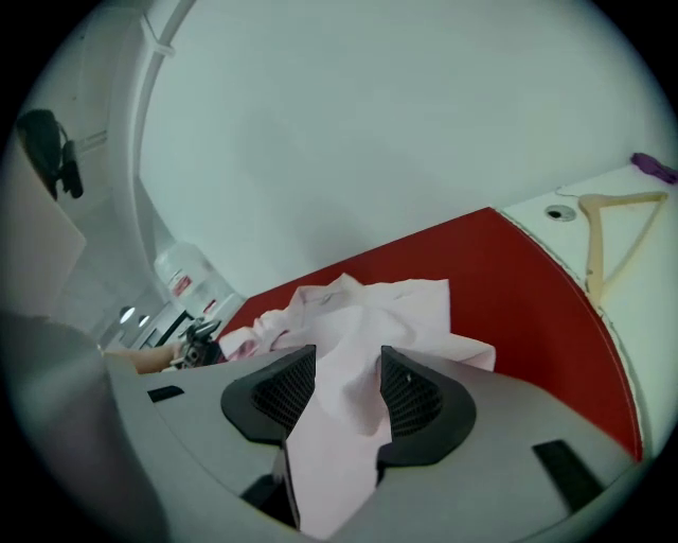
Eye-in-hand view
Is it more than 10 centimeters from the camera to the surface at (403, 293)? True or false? True
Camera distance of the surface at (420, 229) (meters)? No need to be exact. The surface at (420, 229) sits about 0.39 meters away.
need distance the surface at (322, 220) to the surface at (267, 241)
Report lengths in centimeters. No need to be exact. Roughly 26 centimeters in a straight line.
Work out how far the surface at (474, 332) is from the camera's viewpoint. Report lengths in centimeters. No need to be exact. Depth: 15 centimeters.
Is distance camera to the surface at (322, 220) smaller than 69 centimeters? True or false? True
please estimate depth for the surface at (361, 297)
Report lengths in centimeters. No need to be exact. Close to 30 centimeters.
